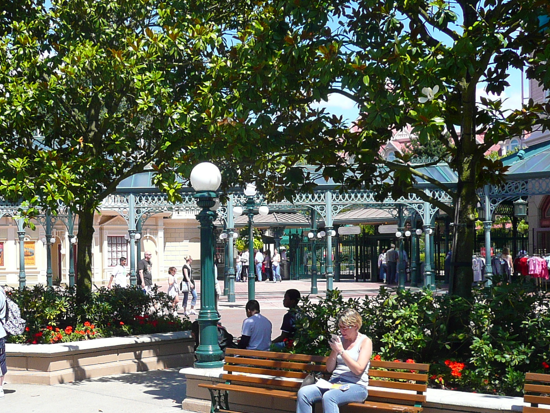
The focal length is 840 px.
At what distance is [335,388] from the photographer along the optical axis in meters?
7.17

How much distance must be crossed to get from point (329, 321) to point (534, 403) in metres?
2.70

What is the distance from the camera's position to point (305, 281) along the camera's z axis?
39.2 m

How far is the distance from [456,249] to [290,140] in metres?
2.20

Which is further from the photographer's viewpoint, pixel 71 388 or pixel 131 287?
pixel 131 287

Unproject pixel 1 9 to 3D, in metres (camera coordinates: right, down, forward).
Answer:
(-4.44, -3.20, 13.32)

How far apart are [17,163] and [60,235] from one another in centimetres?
2873

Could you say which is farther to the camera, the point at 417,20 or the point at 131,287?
the point at 131,287

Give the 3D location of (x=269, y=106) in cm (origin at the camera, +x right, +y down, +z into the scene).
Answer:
(-7, -112, 952)

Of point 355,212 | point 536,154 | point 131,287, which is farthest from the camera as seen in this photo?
point 355,212

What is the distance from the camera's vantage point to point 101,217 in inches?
1510

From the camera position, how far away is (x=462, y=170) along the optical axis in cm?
920

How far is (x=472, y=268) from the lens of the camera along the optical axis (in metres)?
9.15

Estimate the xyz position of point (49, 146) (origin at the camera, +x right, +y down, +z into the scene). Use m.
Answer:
(-3.71, -1.00, 13.55)

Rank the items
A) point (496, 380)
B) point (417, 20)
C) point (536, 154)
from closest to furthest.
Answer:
point (496, 380)
point (417, 20)
point (536, 154)

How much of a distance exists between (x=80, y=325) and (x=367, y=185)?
4856 mm

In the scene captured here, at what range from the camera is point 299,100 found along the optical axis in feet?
31.2

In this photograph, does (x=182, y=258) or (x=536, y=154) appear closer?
(x=536, y=154)

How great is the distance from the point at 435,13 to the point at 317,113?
171cm

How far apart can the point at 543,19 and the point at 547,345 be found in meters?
4.86

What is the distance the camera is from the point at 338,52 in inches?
344

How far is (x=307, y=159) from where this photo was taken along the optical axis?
32.2 ft

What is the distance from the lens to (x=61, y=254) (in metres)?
39.0
